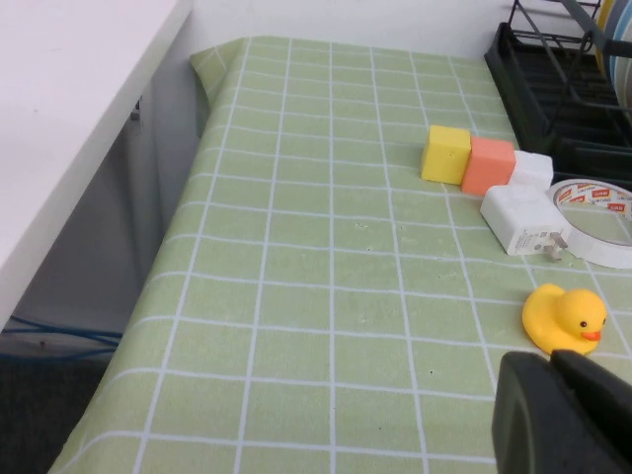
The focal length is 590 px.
Pixel <538, 451> sits 7.8 centimetres from the camera.
A straight line from pixel <339, 341> to pixel <538, 451> would be 28.9 centimetres long.
Pixel <473, 210> sits 48.5 centimetres from the camera.
From where the picture was taken, pixel <339, 341> is about 36.4 centimetres away.
From the viewpoint, pixel <181, 85> is farther than pixel <277, 282> by approximately 37.3 centimetres.
In camera coordinates, pixel <406, 106> has a depth of 61.9 centimetres.
